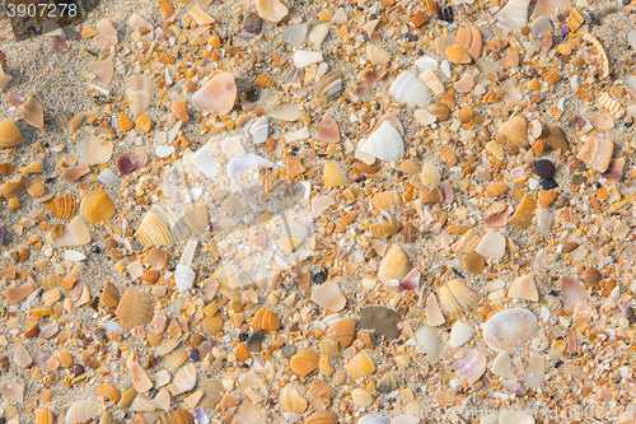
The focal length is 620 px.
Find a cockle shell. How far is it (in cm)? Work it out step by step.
Pixel: (510, 329)
Edges: (483, 339), (536, 318)
Size in the image = sqrt((536 - 483)**2 + (339 - 318)**2) = 57 px
Physical size ~ 3.1 cm
Distance = focal length * physical size / size in the image = 620 * 3.1 / 57 = 33.7 cm
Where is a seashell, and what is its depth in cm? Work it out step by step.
Pixel: (410, 89)
Edges: (394, 80), (428, 101)
Size in the image = sqrt((428 - 394)**2 + (101 - 80)**2) = 40 px
Physical size ~ 2.2 cm
Distance = focal length * physical size / size in the image = 620 * 2.2 / 40 = 34.1 cm
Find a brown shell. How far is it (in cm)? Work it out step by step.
Pixel: (134, 308)
Edges: (129, 329), (139, 289)
Size in the image = sqrt((139 - 129)**2 + (329 - 289)**2) = 41 px
Physical size ~ 2.3 cm
Distance = focal length * physical size / size in the image = 620 * 2.3 / 41 = 34.8 cm
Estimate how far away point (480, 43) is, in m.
0.357
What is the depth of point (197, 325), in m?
0.352
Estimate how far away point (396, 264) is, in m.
0.345
